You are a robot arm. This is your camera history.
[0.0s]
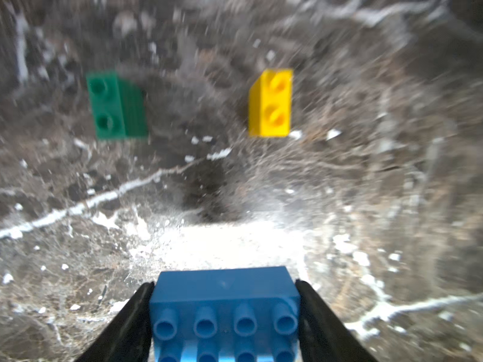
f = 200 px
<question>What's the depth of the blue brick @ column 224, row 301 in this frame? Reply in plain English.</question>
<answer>It's 79 mm away.</answer>
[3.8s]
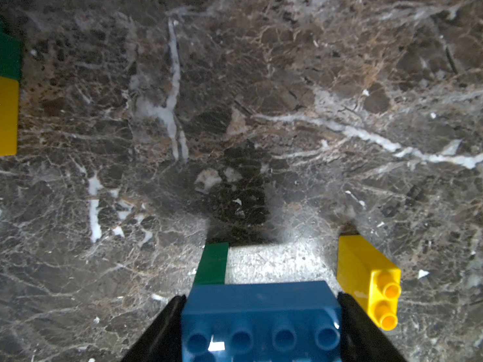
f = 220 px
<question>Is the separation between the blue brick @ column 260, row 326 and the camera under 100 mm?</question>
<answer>Yes.</answer>
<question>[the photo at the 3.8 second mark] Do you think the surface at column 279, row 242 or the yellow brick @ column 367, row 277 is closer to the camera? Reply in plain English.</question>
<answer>The yellow brick @ column 367, row 277 is in front.</answer>
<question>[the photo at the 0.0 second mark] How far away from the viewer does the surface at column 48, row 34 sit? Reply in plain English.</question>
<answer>The surface at column 48, row 34 sits about 120 mm away.</answer>
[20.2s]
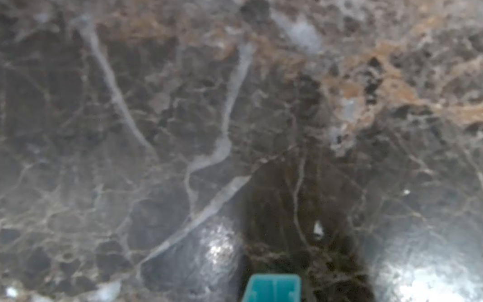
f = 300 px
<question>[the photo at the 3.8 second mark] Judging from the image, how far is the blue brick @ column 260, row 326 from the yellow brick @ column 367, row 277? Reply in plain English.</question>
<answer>Just about 65 mm.</answer>
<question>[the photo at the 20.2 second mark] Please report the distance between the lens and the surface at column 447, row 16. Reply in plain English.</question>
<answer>The surface at column 447, row 16 sits about 70 mm away.</answer>
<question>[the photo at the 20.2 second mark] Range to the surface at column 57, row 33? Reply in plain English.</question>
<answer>It's about 97 mm away.</answer>
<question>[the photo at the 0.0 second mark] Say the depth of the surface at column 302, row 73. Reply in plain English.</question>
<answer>It's about 149 mm away.</answer>
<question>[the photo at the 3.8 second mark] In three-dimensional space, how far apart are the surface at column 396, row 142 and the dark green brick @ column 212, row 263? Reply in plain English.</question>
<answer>Looks like 131 mm.</answer>
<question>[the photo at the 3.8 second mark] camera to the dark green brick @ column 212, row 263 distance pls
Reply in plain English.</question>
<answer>123 mm or so.</answer>
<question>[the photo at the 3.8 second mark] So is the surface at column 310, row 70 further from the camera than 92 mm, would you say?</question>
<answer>Yes.</answer>
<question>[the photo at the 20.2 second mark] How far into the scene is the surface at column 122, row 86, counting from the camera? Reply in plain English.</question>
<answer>It's about 95 mm away.</answer>
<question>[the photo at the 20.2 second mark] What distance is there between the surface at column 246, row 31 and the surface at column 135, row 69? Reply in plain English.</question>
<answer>~33 mm</answer>
